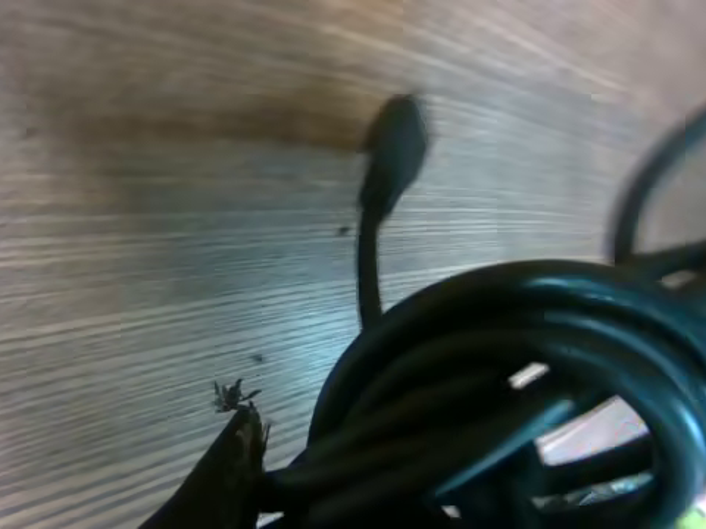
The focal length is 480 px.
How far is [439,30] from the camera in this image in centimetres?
15.7

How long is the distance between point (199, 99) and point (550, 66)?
0.164 meters

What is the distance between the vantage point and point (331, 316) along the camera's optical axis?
16.6 cm

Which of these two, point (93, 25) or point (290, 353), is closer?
point (93, 25)

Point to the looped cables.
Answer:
[530, 366]

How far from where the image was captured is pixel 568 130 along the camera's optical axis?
0.241 m

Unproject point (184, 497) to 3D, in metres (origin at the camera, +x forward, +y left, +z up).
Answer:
(0.059, 0.021, -0.030)

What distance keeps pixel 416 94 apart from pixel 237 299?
0.292ft

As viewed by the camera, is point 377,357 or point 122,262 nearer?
point 377,357

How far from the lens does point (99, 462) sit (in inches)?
4.77

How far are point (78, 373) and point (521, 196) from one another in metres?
0.196

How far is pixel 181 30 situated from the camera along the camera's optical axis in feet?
0.334

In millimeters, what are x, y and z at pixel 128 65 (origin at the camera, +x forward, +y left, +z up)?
(97, 47, 42)

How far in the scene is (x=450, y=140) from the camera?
0.179m

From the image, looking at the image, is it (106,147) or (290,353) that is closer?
(106,147)

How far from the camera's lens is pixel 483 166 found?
20.0 cm

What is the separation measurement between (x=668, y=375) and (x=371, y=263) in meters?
0.096

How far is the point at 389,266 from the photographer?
179 millimetres
